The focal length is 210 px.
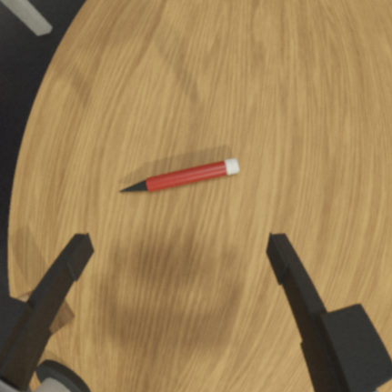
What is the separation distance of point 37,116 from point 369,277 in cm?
42.8

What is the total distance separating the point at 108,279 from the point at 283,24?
34.1 centimetres

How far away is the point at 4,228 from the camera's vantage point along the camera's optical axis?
3.532 ft

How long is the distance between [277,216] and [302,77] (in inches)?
5.72

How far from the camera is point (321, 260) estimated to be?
177 millimetres

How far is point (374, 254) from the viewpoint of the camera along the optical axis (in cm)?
17.3

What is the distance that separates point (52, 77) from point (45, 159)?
0.110m

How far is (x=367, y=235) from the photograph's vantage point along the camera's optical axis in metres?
0.175

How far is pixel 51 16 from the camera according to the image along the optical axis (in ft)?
3.620

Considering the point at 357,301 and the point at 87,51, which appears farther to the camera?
the point at 87,51

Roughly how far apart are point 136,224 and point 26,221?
0.145 m

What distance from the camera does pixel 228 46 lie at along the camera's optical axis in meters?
0.185

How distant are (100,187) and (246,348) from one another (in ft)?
0.721

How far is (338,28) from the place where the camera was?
7.02 inches

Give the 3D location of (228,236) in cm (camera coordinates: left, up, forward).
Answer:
(-2.8, -3.6, 18.2)

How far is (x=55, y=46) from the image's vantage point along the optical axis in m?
1.084

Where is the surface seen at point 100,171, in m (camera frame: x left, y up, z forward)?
(0.091, 0.023, 0.189)

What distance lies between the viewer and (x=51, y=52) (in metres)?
1.084

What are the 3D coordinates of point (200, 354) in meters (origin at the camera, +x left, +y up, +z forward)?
(-0.006, -0.165, 0.181)
